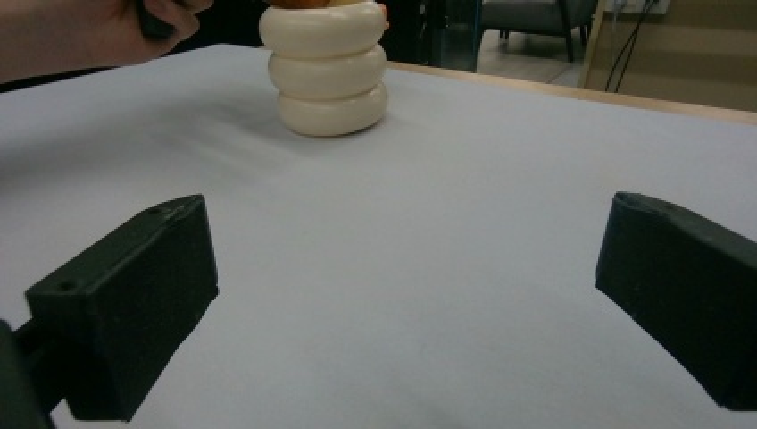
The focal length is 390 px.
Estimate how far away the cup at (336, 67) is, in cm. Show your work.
Physical span ≈ 9.6 cm
Endpoints: (268, 67), (384, 67)
Span in pixels = 384 − 268 = 116 px
Distance = focal length × physical span ÷ span in pixels = 390 × 9.6 ÷ 116 = 32.3 cm
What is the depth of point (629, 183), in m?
0.253
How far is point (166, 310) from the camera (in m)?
0.071
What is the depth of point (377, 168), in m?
0.288
